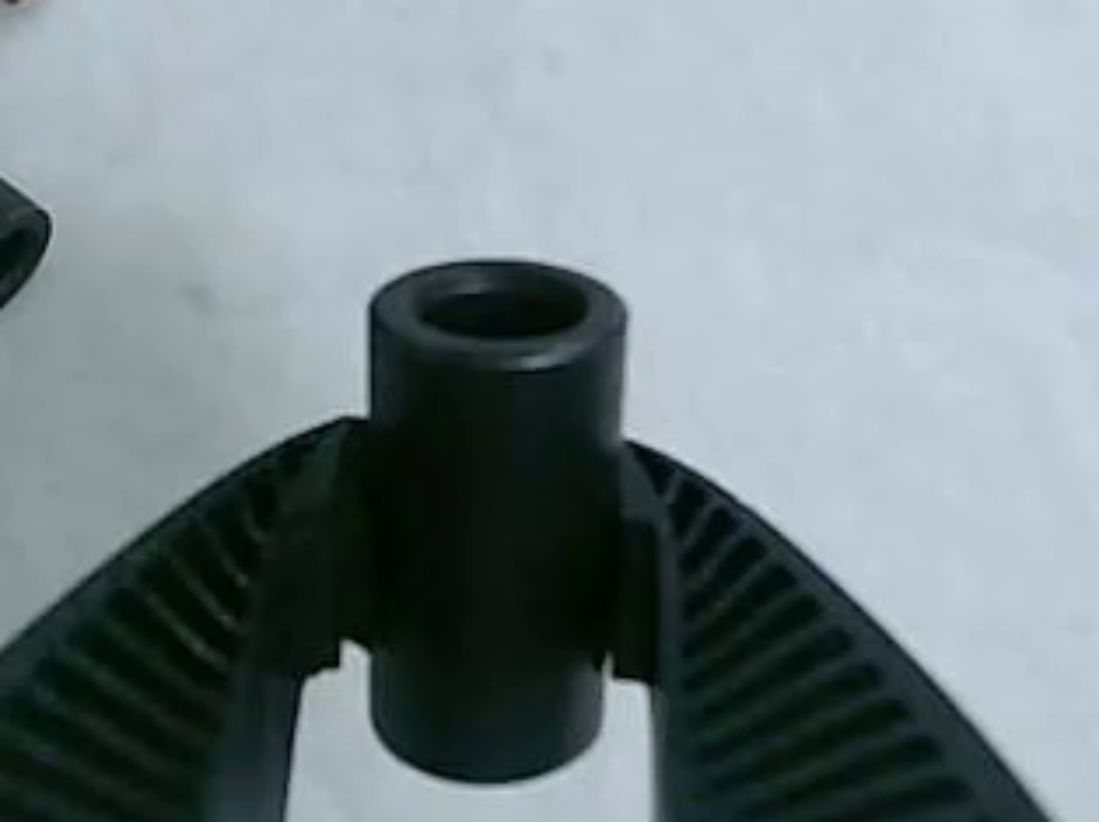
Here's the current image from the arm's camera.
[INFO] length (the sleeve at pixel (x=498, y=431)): 0.043 meters.
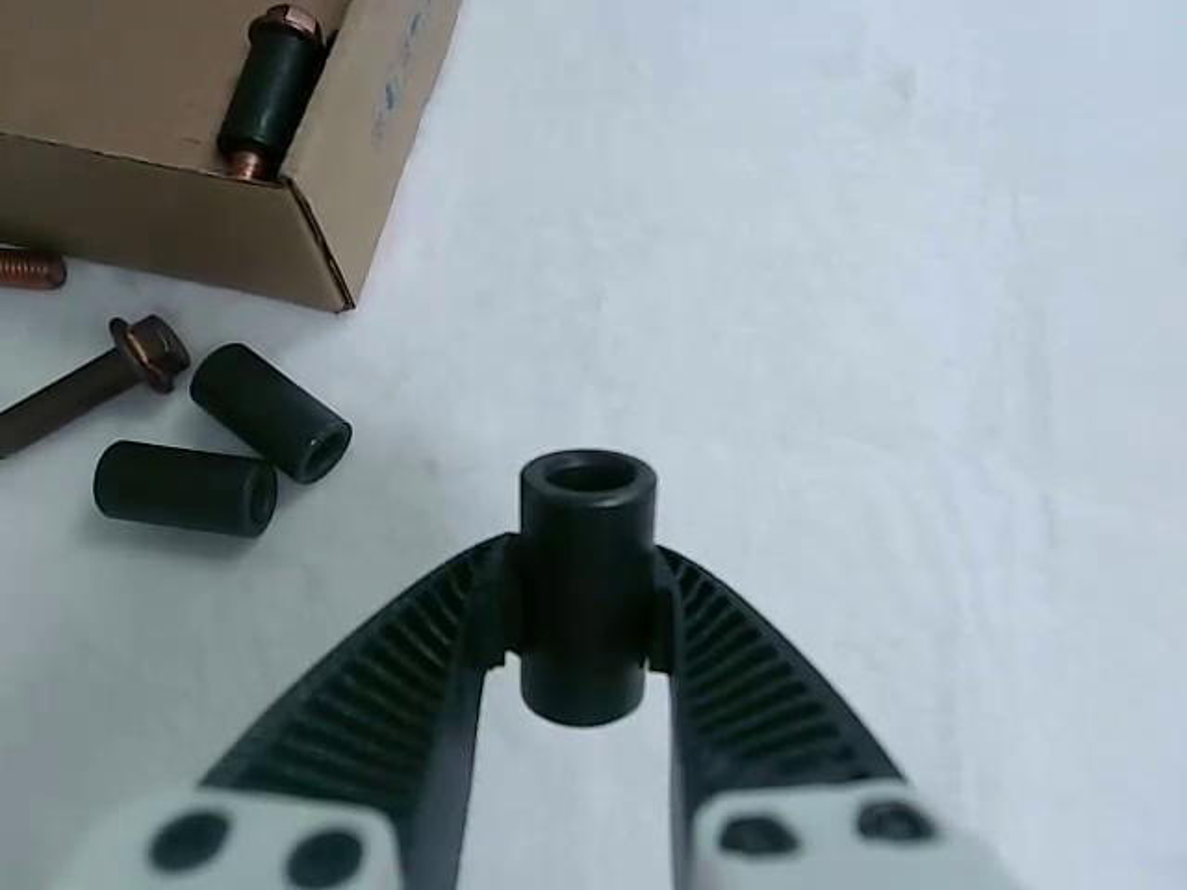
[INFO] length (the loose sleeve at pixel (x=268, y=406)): 0.038 meters.
